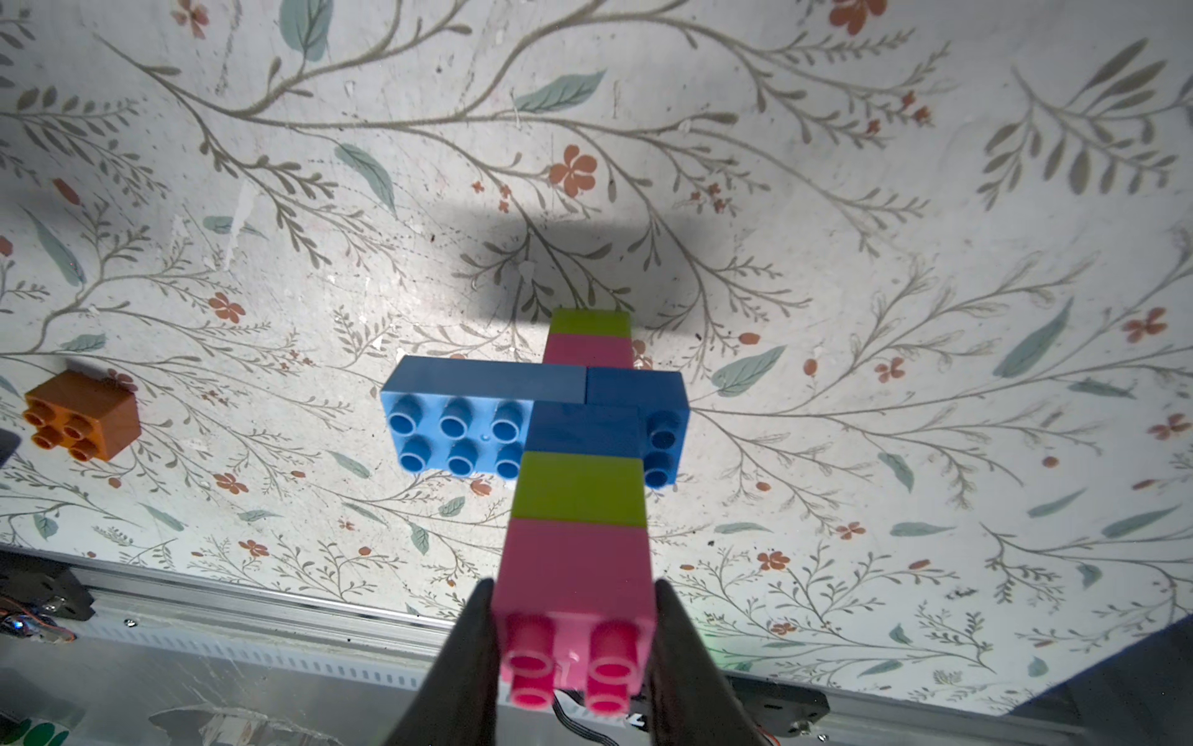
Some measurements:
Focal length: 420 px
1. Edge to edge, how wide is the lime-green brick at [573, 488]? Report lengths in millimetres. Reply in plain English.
The breadth of the lime-green brick at [573, 488] is about 17 mm.
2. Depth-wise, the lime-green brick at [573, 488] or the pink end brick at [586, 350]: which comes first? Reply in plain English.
Of the two, the lime-green brick at [573, 488] and the pink end brick at [586, 350], the one nearest the camera is the lime-green brick.
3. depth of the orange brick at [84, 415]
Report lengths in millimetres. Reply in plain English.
The orange brick at [84, 415] appears at a camera distance of 200 mm.
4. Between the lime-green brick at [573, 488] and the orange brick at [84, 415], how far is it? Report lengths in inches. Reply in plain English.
The distance from the orange brick at [84, 415] to the lime-green brick at [573, 488] is 10.0 in.
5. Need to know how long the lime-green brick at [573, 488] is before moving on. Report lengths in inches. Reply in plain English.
Taking its longest dimension, the lime-green brick at [573, 488] measures about 1.2 in.
